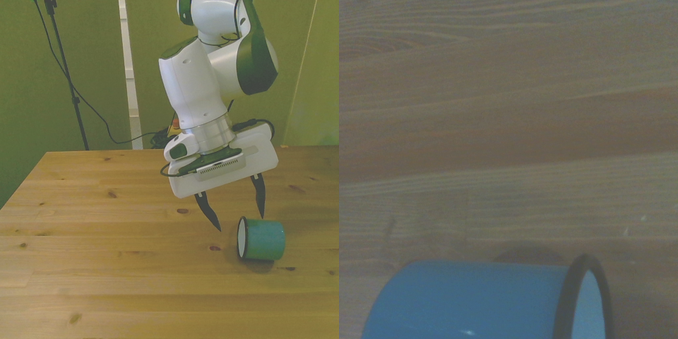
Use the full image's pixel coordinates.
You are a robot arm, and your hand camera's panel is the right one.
The additional distance from the camera to the spot at [401, 200], beyond the mug at [471, 314], is 112 mm.
The depth at the spot at [375, 37] is 314 mm.
In this photo, of the spot at [422, 27] and the spot at [518, 214], the more distant one is the spot at [422, 27].
The photo places the spot at [495, 225] at a depth of 255 mm.
The distance between the lens and the spot at [493, 37] is 288 mm.
Measured from the camera, the spot at [467, 129] is 276 mm away.
